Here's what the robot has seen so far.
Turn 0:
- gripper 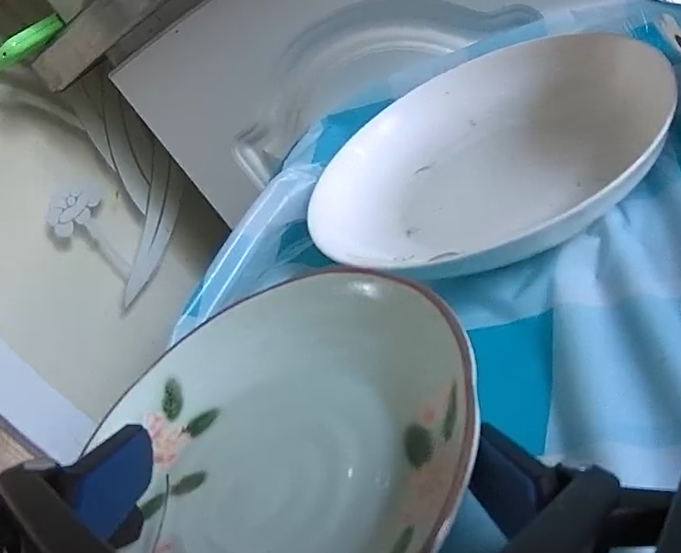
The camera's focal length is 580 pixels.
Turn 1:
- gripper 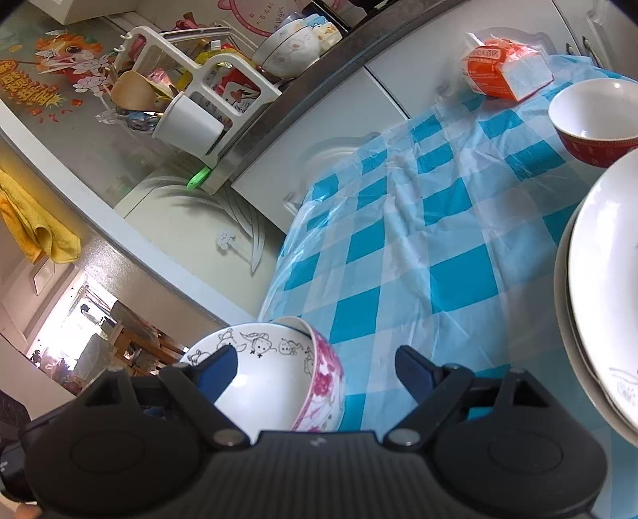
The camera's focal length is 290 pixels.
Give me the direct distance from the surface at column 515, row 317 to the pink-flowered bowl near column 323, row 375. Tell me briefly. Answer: roughly 5.0 in
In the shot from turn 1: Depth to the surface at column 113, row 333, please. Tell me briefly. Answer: Looks like 81.8 in.
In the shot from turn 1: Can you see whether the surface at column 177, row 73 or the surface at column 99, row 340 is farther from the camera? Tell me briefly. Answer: I'd go with the surface at column 99, row 340.
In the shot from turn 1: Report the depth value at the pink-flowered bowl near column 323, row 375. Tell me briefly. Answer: Looks like 6.9 in.
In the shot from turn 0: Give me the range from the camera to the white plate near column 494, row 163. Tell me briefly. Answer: 10.4 in, roughly.
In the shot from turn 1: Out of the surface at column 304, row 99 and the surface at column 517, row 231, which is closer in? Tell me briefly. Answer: The surface at column 517, row 231 is closer to the camera.
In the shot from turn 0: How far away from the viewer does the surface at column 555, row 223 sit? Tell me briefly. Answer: 6.9 in, roughly.
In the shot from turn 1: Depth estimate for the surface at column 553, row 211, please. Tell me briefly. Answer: It's roughly 6.7 in from the lens.
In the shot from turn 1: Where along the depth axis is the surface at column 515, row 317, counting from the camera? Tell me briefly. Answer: About 6.1 in from the camera.
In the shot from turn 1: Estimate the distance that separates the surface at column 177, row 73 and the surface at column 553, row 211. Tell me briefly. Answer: 25.7 in
